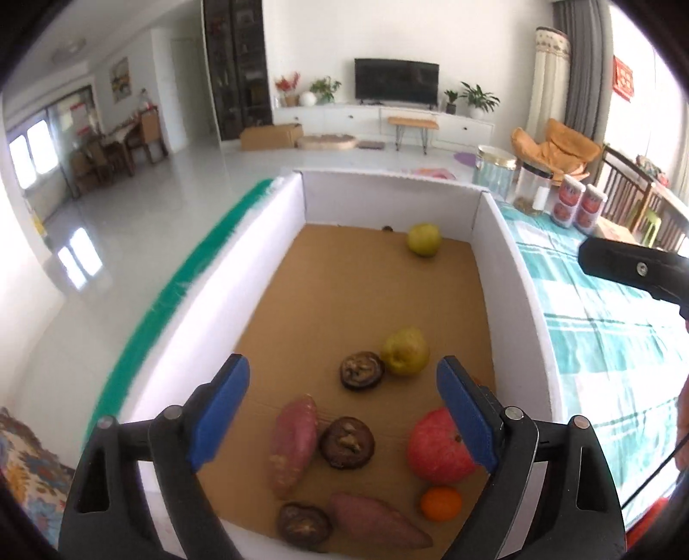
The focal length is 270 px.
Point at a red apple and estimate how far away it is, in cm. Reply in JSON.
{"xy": [436, 448], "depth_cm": 15.1}
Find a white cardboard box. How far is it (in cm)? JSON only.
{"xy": [283, 207], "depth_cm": 35.7}
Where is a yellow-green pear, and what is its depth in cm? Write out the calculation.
Location: (424, 239)
Edge pixels: (424, 223), (424, 257)
Apparent size = 257 − 223 = 34 px
Actual size ≈ 4.9 cm
Distance = focal length × actual size ÷ apparent size = 270 × 4.9 ÷ 34 = 38.9 cm
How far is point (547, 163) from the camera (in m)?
1.40
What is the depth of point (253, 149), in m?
2.48
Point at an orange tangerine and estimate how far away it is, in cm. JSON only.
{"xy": [441, 503], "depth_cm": 14.2}
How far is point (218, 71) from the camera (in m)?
2.09
